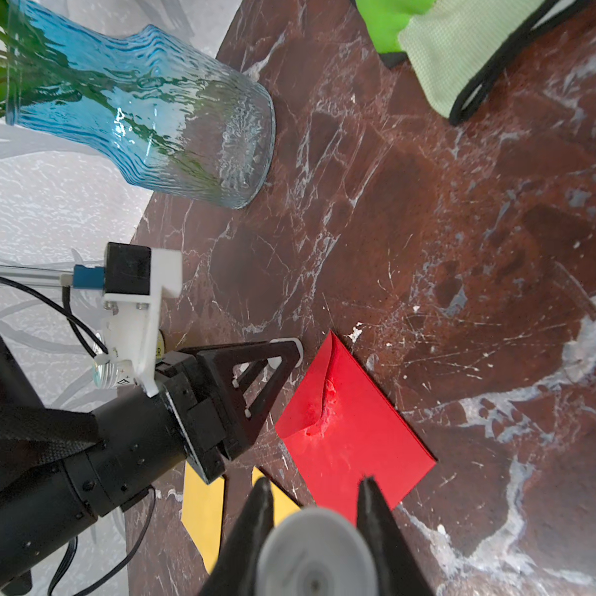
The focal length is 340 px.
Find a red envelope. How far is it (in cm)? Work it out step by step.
Location: (345, 435)
Endpoints: (299, 386), (395, 505)
Span in the image = √((395 - 299)² + (505 - 386)²) = 153 px
True span ≈ 10.8 cm
Distance = focal length · true span / span in the image = 340 · 10.8 / 153 = 24.0 cm
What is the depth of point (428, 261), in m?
0.205
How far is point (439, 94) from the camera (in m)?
0.189
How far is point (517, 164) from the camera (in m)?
0.170
